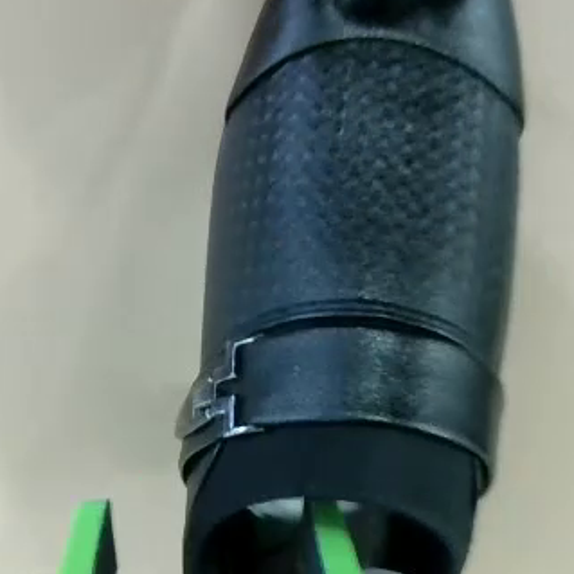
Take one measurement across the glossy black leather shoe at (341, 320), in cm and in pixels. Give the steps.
Actual size ≈ 7.6 cm
Opposite edges: (206, 302), (502, 343)
Size in pixels = sqrt((502 - 206)^2 + (343 - 302)^2) = 299 px
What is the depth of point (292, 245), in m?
0.15
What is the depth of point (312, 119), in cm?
15.4
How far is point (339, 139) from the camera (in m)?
0.15
